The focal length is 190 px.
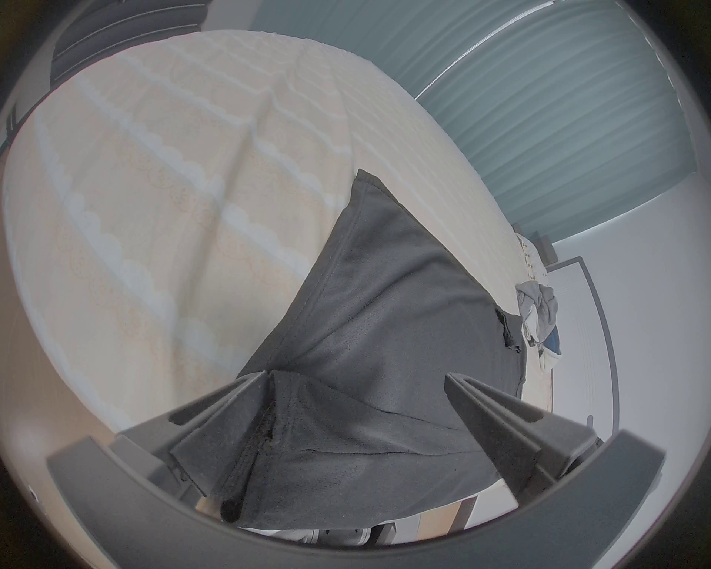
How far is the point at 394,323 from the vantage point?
160 mm

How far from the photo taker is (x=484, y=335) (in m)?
0.275

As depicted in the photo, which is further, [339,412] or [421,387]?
[421,387]

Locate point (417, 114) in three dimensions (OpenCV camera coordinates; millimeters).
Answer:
(254, -681, 591)

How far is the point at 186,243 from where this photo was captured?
0.299 ft

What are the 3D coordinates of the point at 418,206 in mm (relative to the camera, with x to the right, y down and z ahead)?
(97, -118, 271)

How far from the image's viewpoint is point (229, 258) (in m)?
0.107

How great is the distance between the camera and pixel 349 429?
109mm

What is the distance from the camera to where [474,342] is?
243 mm

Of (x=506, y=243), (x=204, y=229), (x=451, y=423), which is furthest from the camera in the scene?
(x=506, y=243)

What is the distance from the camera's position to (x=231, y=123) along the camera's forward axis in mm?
126

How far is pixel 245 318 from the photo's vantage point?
104 millimetres

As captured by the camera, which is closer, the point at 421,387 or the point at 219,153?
the point at 219,153

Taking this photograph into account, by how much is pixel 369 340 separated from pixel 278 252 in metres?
0.092

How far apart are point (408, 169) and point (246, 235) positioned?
0.299 metres

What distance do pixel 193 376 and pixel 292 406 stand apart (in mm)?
56

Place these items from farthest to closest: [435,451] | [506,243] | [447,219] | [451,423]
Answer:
[506,243]
[447,219]
[451,423]
[435,451]

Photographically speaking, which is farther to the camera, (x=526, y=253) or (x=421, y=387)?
(x=526, y=253)

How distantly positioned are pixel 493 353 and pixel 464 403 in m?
0.298

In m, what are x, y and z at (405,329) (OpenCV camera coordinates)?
(0.045, 0.040, 0.166)

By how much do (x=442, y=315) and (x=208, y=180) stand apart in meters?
0.255

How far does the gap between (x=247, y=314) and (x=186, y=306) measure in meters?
0.035

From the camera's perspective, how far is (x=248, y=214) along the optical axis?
4.75 inches
